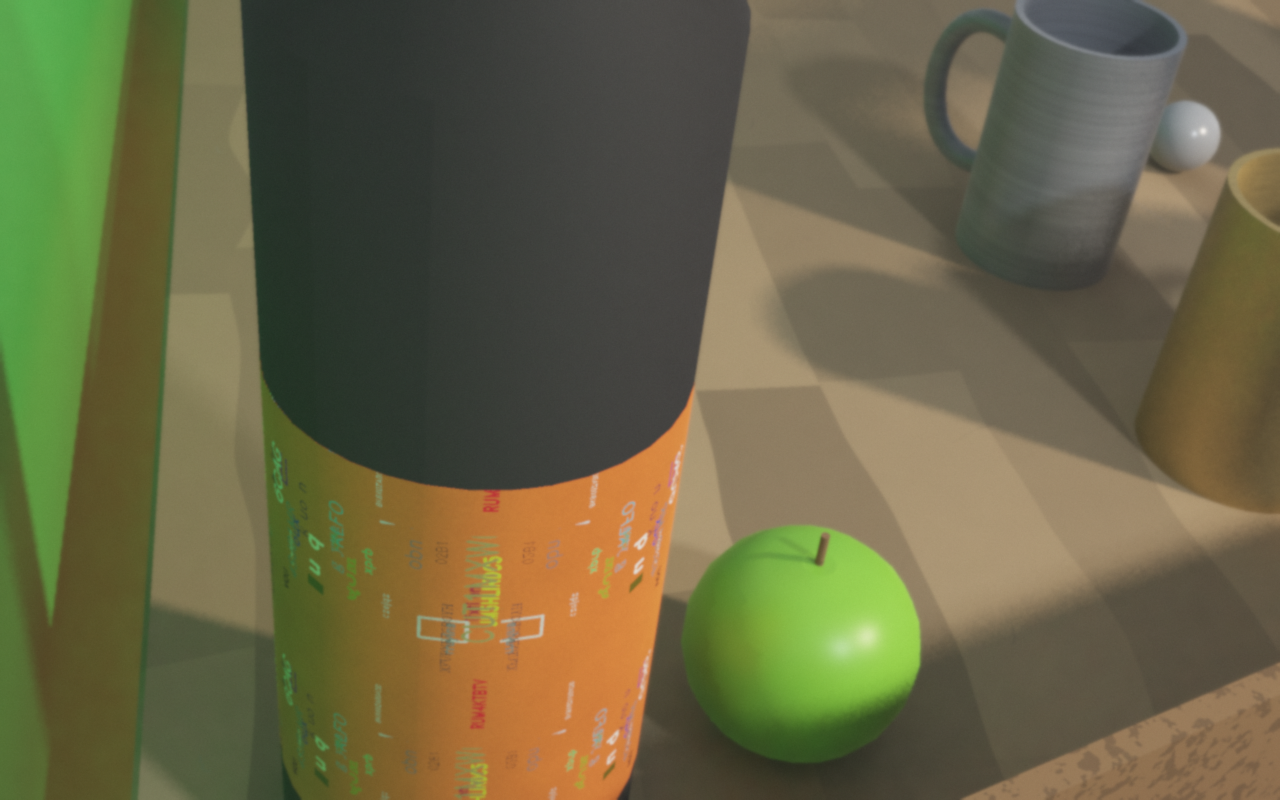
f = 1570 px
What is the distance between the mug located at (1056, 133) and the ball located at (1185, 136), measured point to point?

Roughly 14.7cm

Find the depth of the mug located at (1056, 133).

Roughly 61.3cm

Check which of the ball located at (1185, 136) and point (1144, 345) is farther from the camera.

The ball located at (1185, 136)

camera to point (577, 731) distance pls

Roughly 34.0cm

